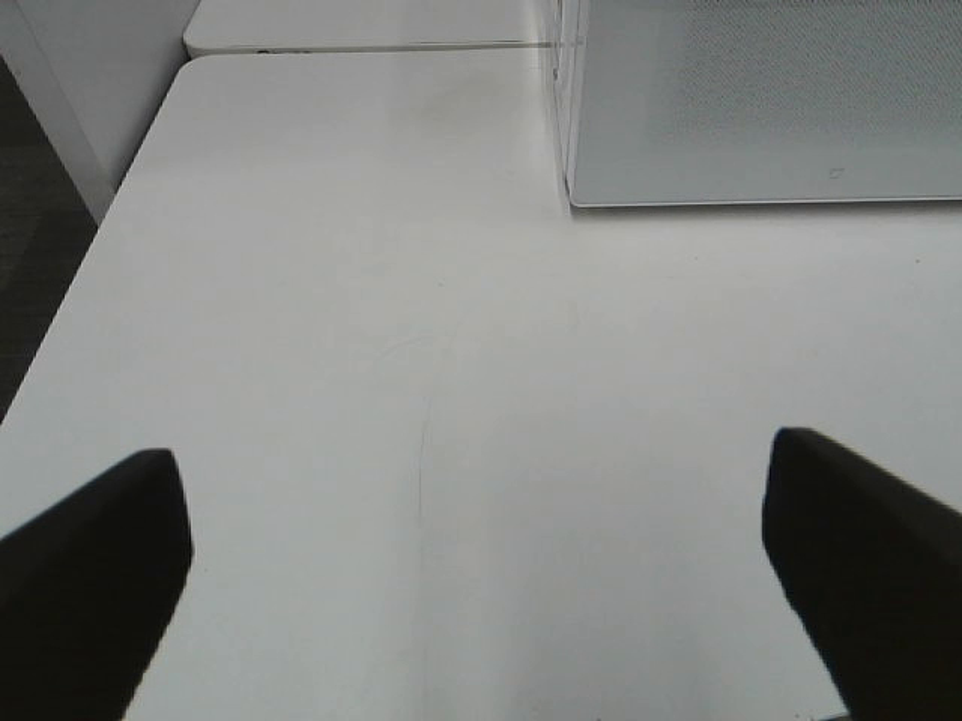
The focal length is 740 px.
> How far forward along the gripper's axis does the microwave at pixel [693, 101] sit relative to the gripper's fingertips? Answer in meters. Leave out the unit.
0.386
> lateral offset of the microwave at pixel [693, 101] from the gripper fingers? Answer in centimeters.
14.1 to the right
